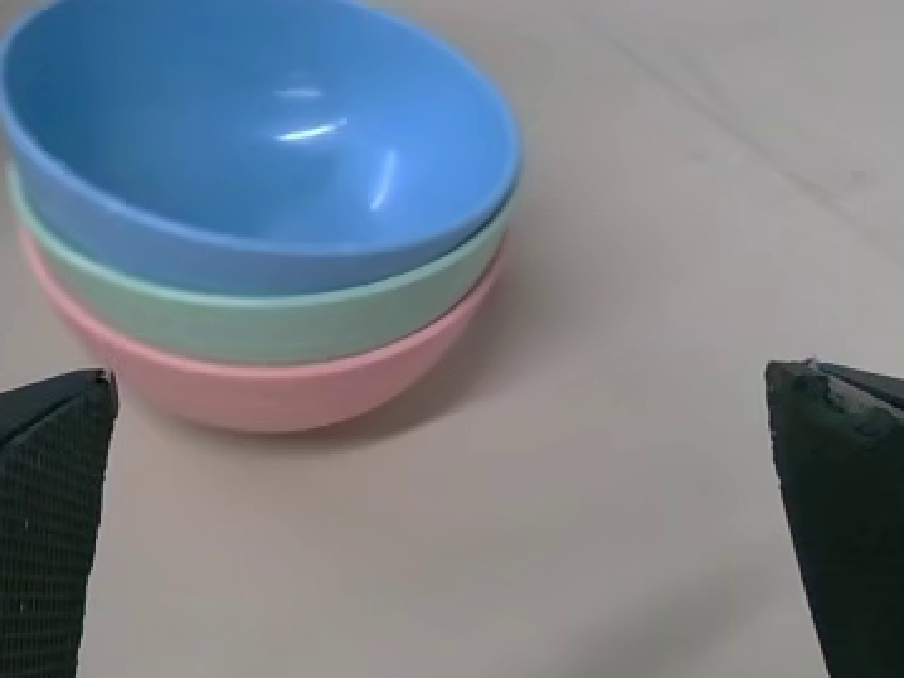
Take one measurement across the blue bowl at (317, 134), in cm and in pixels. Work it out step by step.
Real size ≈ 12.9 cm
Endpoints: (8, 134), (514, 134)
Size in pixels = 514 - 8 = 506 px
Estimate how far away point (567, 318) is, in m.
0.312
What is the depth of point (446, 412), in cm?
28.0
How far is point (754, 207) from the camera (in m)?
0.366
